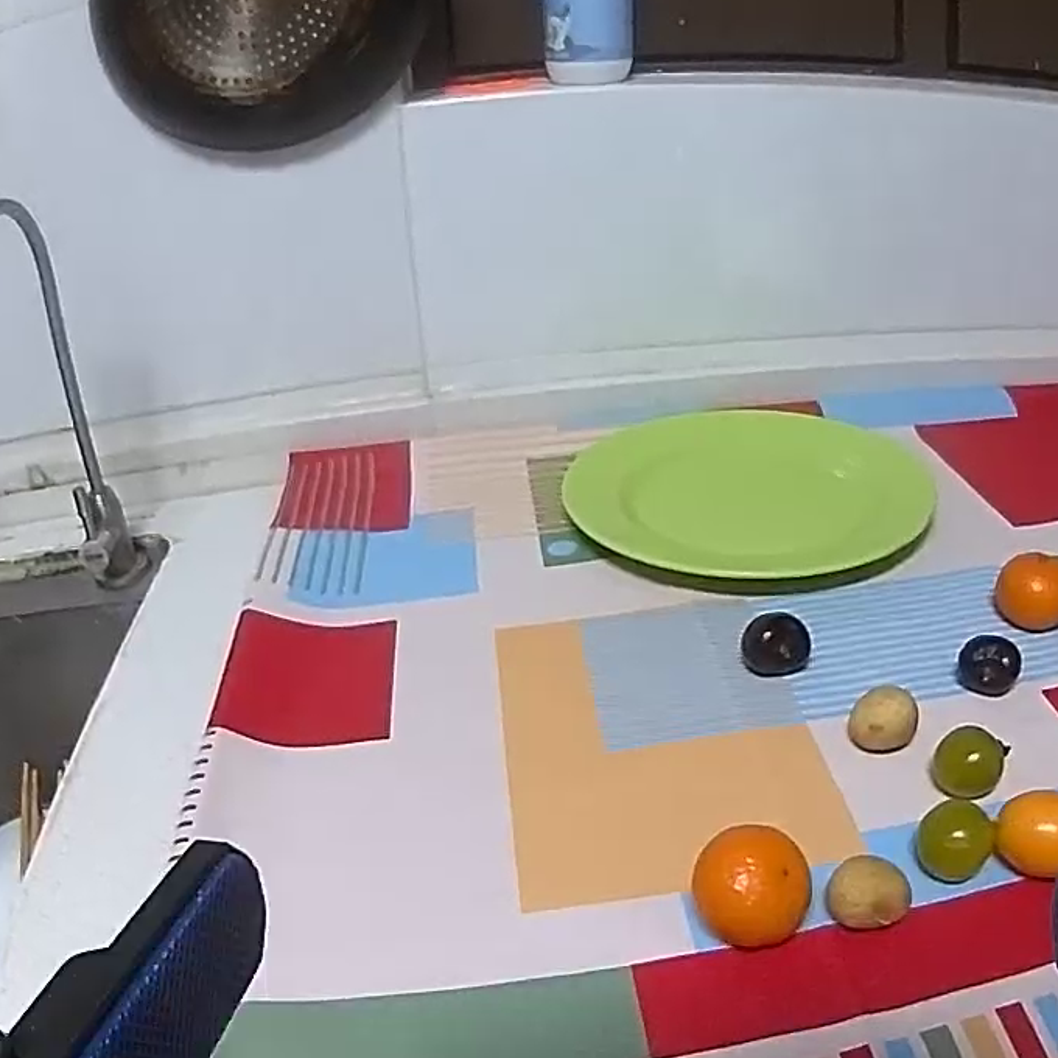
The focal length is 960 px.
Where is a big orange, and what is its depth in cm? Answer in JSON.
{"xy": [750, 873], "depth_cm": 28.9}
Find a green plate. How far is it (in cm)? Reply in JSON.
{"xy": [742, 495], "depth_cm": 57.7}
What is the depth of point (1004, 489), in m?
0.587
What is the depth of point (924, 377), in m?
0.690
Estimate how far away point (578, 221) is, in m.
0.602
